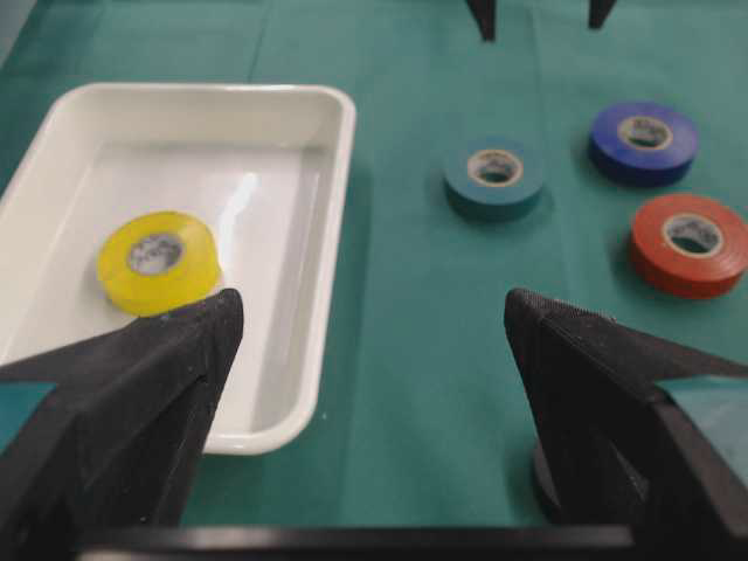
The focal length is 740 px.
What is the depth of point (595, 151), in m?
0.54
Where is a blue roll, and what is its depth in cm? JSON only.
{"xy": [643, 143], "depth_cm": 54.9}
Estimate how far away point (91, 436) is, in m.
0.09
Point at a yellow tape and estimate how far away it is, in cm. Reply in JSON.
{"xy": [157, 268], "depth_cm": 47.4}
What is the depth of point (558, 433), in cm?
13.7
